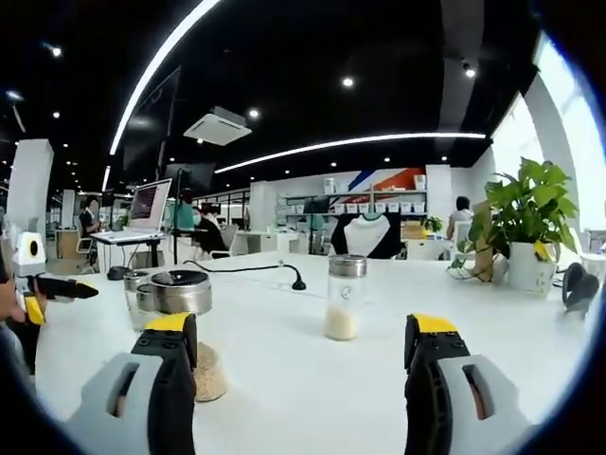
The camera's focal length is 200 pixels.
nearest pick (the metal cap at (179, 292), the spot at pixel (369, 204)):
metal cap at (179, 292)
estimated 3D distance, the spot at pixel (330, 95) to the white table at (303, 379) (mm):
3299
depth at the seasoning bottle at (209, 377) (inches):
4.8
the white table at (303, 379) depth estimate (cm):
16.9
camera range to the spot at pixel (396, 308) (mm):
348
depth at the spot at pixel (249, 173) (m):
5.681
